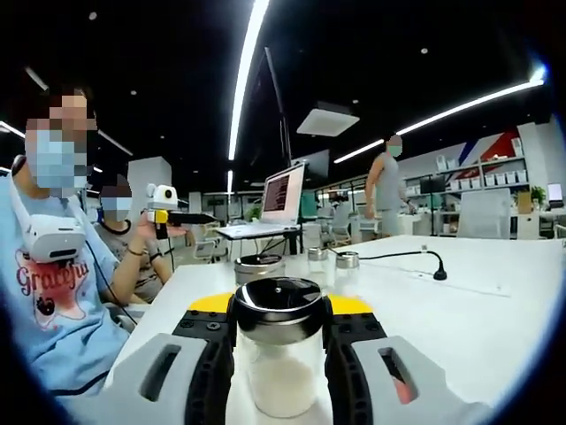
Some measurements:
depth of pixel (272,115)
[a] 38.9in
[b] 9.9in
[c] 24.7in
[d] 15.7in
c

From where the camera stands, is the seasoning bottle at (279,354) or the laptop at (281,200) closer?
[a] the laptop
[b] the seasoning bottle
b

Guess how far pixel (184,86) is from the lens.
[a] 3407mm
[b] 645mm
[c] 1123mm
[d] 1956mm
d

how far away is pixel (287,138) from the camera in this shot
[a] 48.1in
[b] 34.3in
b

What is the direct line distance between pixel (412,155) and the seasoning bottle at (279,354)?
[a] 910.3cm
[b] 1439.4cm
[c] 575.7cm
c

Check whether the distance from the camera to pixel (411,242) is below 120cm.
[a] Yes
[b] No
a

